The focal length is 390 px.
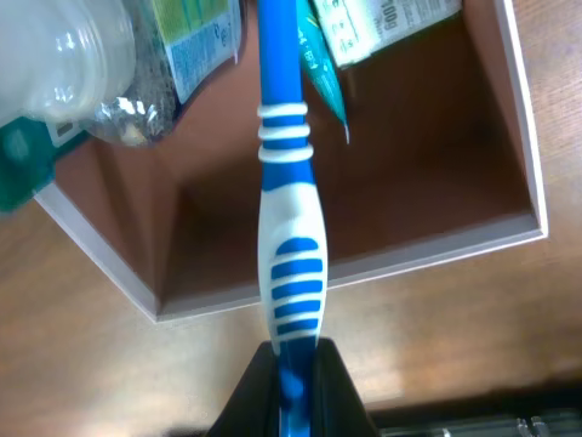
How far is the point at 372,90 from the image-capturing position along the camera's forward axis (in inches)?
8.27

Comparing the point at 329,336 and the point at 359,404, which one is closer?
the point at 359,404

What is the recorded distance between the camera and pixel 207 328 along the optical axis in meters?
0.368

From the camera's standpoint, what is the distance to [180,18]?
127mm

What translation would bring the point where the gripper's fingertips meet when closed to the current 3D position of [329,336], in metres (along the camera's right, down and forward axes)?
(0.035, 0.068, 0.248)

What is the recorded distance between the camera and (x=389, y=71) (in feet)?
0.665

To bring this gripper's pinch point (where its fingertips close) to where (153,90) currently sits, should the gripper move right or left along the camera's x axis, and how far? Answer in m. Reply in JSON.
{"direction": "left", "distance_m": 0.042}

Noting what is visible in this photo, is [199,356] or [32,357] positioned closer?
[199,356]

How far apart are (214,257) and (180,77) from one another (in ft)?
0.442

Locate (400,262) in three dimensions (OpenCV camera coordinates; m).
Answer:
(0.045, 0.018, 0.162)

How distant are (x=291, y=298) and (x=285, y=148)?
1.14 inches

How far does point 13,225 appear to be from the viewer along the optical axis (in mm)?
331

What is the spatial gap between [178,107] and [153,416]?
0.495 meters

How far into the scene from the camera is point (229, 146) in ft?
0.807

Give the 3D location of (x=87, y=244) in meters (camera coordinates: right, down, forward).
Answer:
(-0.101, 0.013, 0.193)

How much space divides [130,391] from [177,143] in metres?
0.364

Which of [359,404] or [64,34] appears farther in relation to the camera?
[64,34]

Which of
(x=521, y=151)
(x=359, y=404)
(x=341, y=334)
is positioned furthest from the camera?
(x=341, y=334)

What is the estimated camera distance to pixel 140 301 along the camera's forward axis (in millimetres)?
210

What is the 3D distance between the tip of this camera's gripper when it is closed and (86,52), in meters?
0.091

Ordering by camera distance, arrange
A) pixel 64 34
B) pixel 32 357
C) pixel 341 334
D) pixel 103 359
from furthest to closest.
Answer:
pixel 32 357 > pixel 103 359 > pixel 341 334 > pixel 64 34

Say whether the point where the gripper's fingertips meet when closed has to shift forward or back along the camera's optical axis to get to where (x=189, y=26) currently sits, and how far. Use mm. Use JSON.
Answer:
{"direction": "forward", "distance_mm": 39}

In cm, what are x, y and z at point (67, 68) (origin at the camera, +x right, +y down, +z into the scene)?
(-5.5, -3.7, 9.5)

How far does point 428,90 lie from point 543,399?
0.988ft

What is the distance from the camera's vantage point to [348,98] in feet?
0.705

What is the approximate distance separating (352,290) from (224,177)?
13.1 cm

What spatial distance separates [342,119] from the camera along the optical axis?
0.667 ft
